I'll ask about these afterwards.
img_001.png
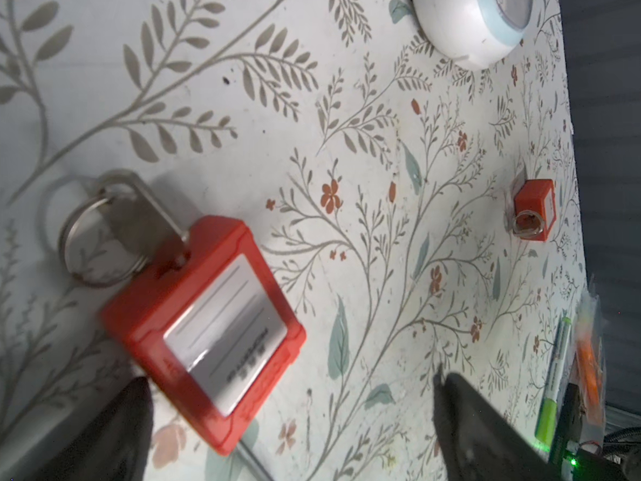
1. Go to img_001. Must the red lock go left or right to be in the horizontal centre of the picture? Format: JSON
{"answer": "right"}
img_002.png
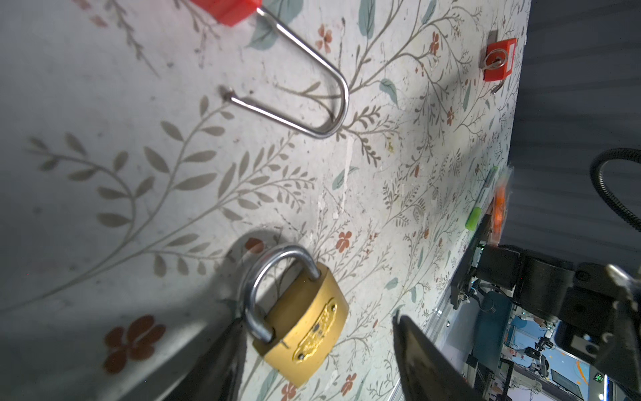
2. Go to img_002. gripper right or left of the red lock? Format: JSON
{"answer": "left"}
